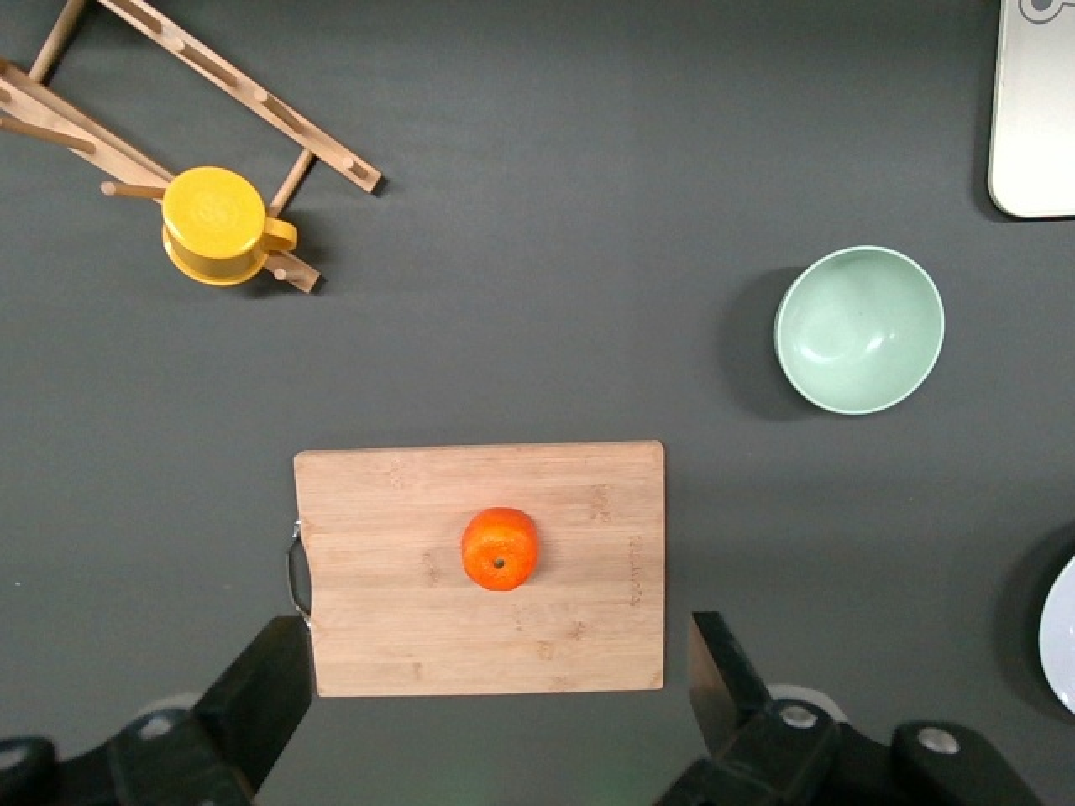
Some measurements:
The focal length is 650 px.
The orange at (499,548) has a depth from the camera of 0.533 m.
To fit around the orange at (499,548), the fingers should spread 0.066 m.
